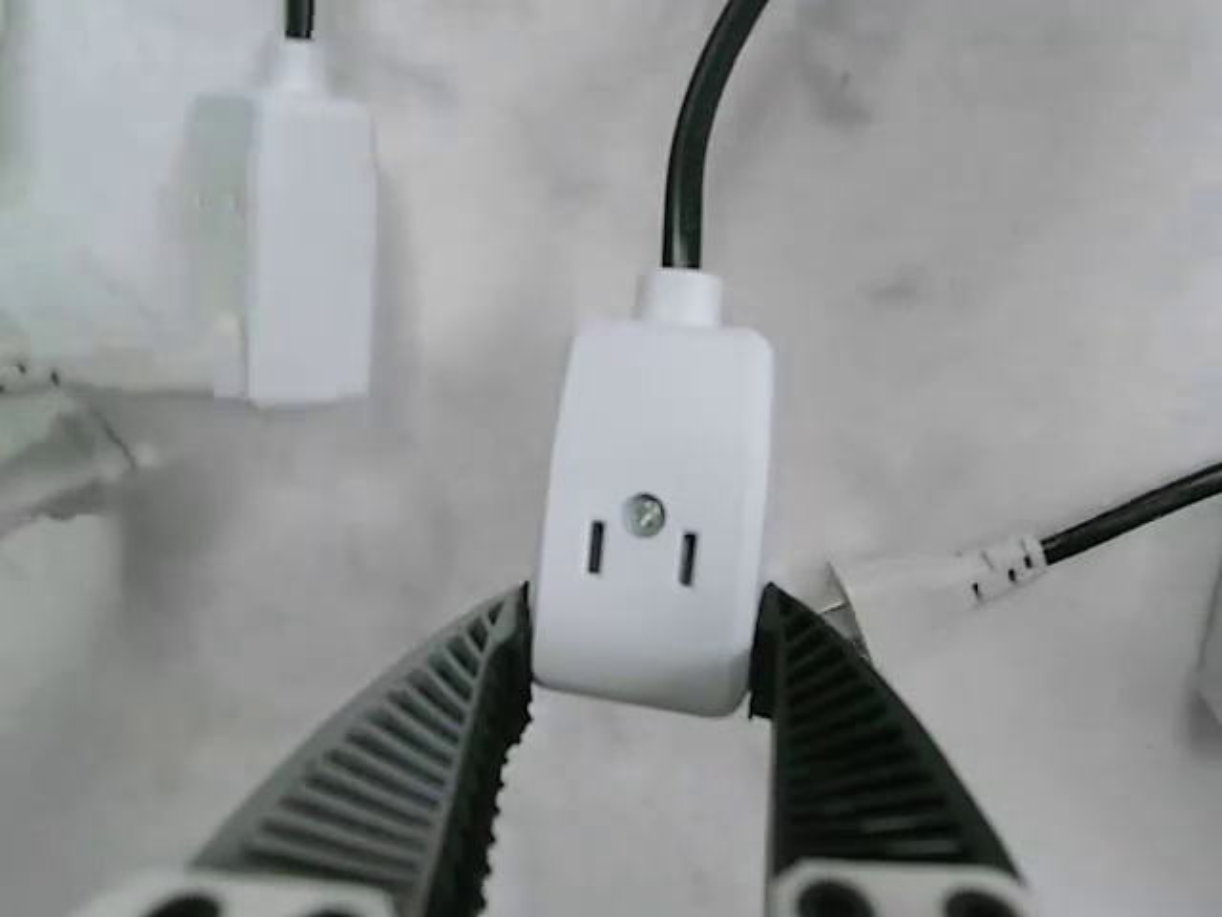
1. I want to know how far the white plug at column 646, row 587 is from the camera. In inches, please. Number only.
4.2
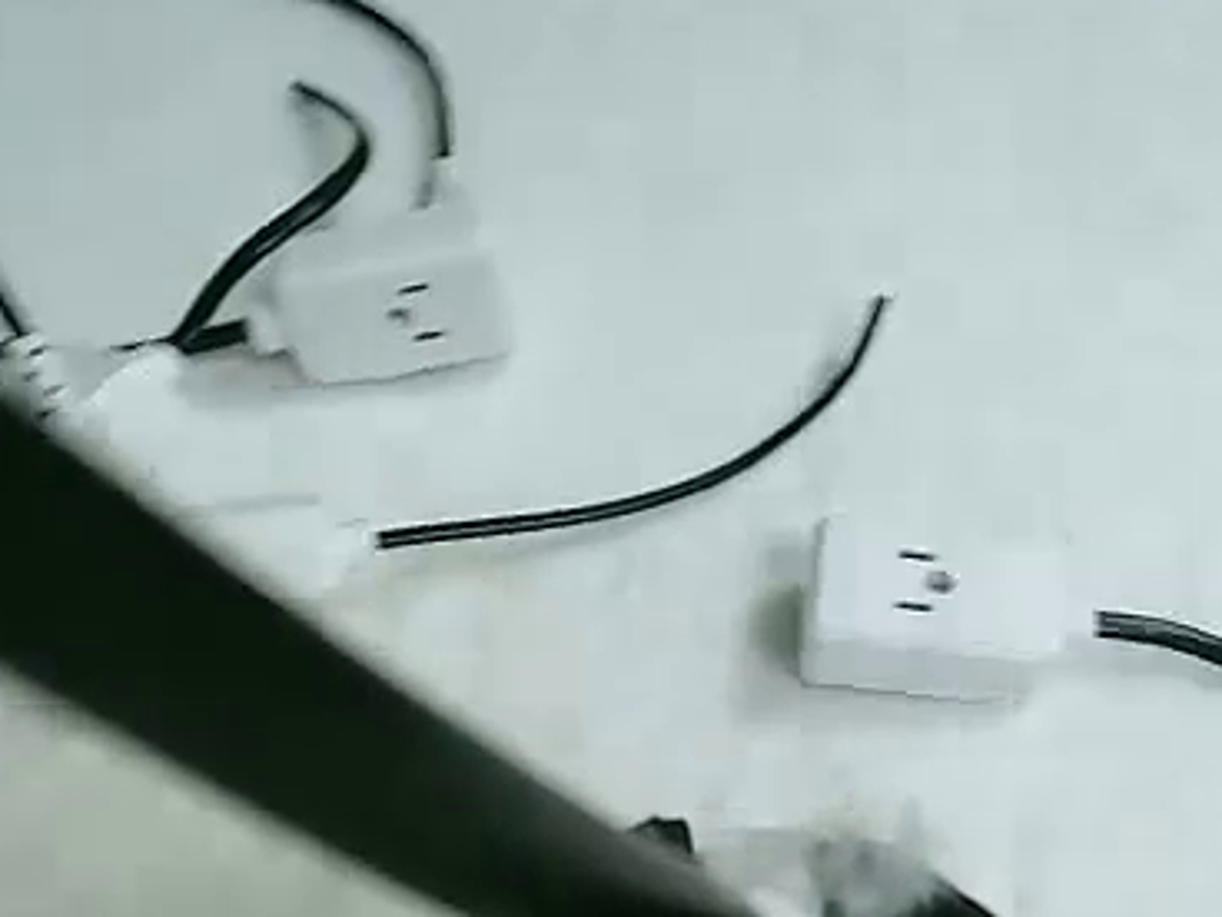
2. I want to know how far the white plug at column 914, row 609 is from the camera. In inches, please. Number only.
11.1
